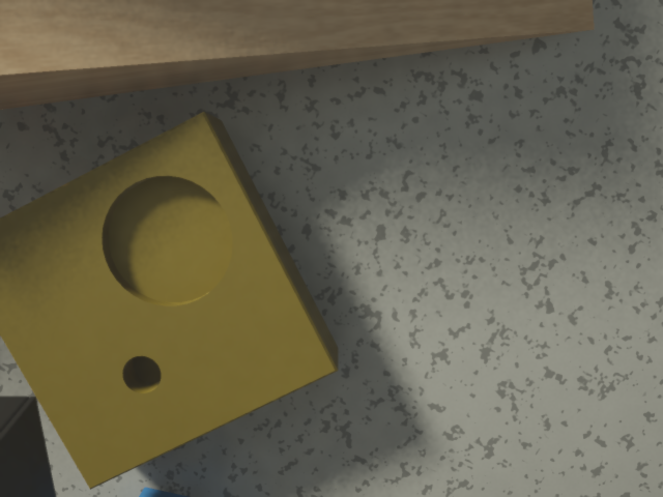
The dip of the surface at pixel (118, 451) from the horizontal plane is 0°.
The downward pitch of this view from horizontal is 83°.
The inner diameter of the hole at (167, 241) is 28 millimetres.
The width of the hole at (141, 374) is 9 millimetres.
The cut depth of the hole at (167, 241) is 3 millimetres.
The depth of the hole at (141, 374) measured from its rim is 6 millimetres.
